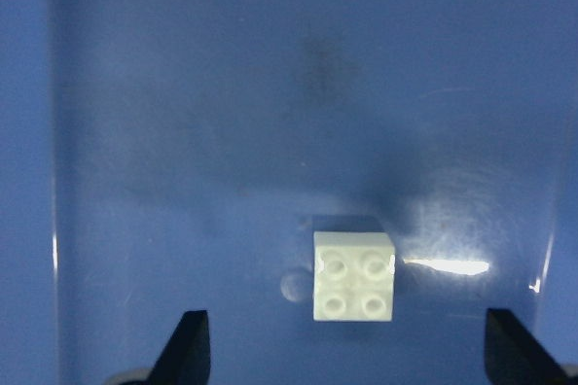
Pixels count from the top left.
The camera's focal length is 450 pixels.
Query: How far should the end effector advance along its axis to be level with the block located at [355, 262] (metres)? Leave out the unit.
Result: 0.027
Query: What vertical jog, in the gripper frame, puts the fingertips in line with the block located at [355, 262] (metres)? Leave out the unit. Count down as positive.
Result: -0.009
Query: side-to-side offset of the block located at [355, 262] from fingertips
[metres] Leave out the unit. Count right as positive.
Result: 0.005
